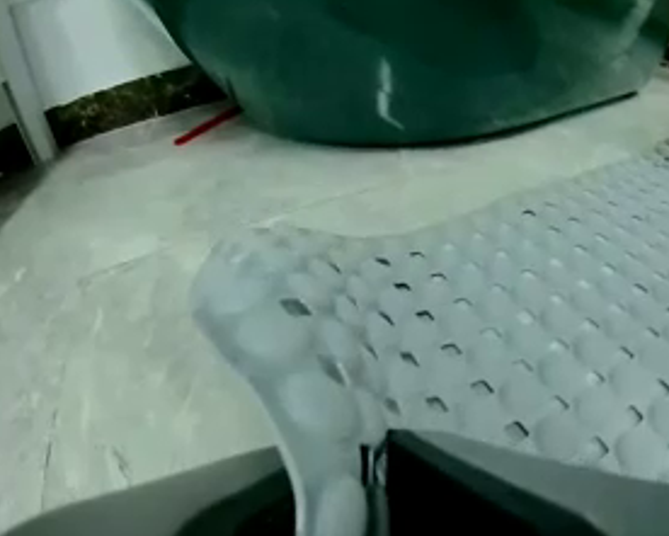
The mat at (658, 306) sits 7.4 inches from the camera.
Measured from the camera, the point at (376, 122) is 15.5 inches away.
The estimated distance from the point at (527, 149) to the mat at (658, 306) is 10.5 inches.
